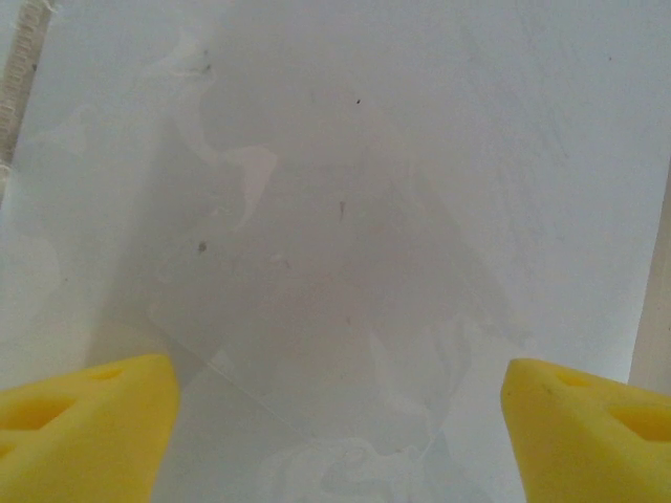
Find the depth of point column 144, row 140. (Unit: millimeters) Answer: 88
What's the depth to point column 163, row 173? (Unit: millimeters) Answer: 90
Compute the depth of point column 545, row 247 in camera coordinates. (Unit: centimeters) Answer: 14.2
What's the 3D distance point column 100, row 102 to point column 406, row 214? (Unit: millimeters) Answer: 79
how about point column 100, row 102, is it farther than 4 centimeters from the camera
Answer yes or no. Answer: yes
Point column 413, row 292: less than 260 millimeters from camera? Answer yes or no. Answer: yes
